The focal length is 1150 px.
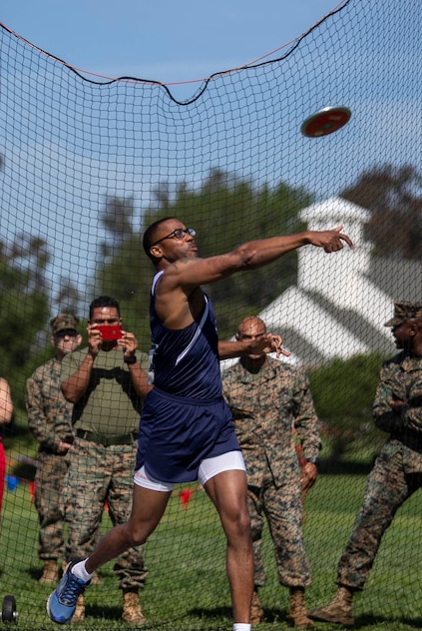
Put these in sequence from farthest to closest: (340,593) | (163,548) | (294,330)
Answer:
(294,330) > (163,548) > (340,593)

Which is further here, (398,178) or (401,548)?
(401,548)

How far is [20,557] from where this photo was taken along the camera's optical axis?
11670mm

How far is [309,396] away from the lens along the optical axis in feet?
28.4

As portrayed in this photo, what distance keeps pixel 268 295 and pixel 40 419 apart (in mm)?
16332

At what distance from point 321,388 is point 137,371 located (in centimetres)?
1428

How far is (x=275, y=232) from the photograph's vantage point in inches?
894

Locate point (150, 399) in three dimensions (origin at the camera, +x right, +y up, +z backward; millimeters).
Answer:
(-320, -443, -6066)

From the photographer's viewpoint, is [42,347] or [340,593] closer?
[340,593]

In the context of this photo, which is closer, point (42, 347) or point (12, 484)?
point (12, 484)

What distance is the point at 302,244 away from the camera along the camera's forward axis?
522 centimetres

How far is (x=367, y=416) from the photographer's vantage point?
69.8 ft

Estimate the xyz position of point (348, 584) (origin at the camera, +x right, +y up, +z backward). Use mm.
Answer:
(977, -1908, -8187)

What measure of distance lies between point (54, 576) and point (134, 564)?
2063 mm

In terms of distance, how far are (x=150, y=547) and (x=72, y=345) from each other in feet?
8.79

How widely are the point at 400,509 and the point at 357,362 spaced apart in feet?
18.6

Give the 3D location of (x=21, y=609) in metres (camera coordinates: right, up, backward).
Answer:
(-1.39, -2.16, -8.53)

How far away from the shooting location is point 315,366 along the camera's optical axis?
23.3 m

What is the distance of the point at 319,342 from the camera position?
1308 inches

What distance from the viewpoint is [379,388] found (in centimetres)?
840

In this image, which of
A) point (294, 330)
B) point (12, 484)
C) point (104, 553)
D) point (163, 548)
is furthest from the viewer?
point (294, 330)

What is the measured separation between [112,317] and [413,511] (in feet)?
31.7

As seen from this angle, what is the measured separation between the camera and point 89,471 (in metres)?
8.18
